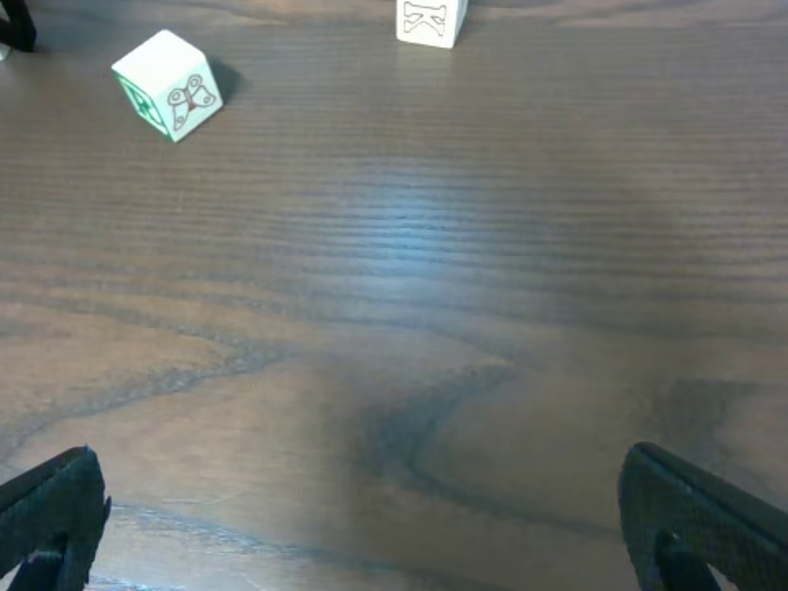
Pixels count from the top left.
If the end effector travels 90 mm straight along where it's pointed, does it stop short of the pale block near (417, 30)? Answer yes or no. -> yes
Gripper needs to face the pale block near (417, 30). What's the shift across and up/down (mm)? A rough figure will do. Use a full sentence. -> 30 mm to the right and 80 mm up should do it.
